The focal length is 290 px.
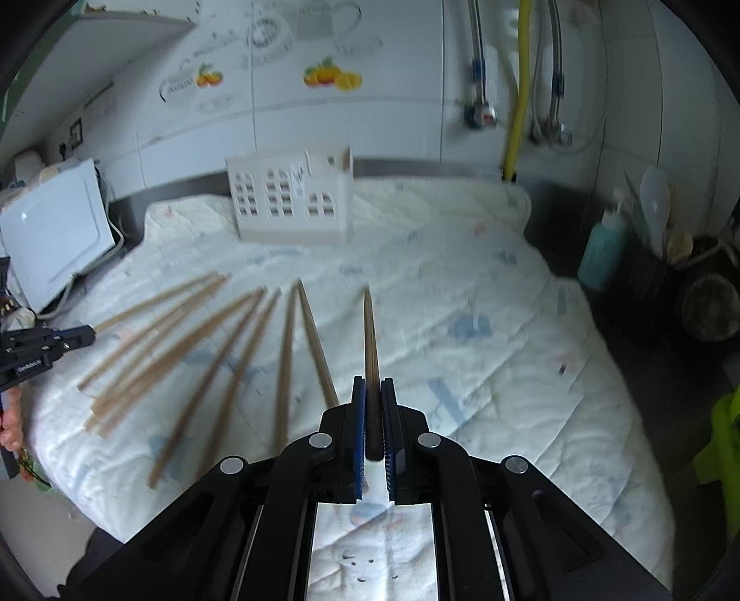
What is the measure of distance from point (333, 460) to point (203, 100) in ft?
2.045

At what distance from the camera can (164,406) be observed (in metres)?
0.183

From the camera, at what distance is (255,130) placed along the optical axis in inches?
16.22

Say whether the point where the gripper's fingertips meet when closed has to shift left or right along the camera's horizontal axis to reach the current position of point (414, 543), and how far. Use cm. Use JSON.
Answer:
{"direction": "right", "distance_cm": 2.3}

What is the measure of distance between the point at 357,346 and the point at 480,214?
0.345 metres

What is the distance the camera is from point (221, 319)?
27.0 cm

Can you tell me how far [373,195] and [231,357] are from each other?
342mm

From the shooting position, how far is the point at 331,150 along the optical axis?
0.374 meters

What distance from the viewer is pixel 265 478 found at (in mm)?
67

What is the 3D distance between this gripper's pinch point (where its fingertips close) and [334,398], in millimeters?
77

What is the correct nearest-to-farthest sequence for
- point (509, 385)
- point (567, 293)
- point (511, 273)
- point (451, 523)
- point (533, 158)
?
point (451, 523) → point (509, 385) → point (567, 293) → point (511, 273) → point (533, 158)

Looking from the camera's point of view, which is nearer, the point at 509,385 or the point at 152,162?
the point at 509,385

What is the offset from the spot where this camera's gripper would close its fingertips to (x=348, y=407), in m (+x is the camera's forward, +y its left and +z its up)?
(-0.031, 0.008, 0.003)

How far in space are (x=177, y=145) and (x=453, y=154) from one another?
554 millimetres

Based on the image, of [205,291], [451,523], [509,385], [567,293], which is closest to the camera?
[451,523]

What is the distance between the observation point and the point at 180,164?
44.8cm

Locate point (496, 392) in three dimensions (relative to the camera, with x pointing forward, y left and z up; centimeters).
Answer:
(20.0, -9.8, -6.0)

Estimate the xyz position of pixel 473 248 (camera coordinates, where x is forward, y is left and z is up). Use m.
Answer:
(0.403, -0.158, 0.100)

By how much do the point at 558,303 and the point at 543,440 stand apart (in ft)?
0.590

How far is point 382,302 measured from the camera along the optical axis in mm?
294

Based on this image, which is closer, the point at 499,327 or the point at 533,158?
the point at 499,327

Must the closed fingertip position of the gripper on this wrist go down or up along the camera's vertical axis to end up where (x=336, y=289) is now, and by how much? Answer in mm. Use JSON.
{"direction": "up", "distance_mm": 64}

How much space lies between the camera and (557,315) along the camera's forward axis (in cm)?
26.7

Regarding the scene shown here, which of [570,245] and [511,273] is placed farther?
[570,245]

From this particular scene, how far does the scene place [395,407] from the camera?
0.319 ft

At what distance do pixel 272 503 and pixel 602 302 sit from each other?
1.467 feet

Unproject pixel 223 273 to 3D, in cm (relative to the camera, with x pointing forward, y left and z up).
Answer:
(34.9, 19.8, 5.6)
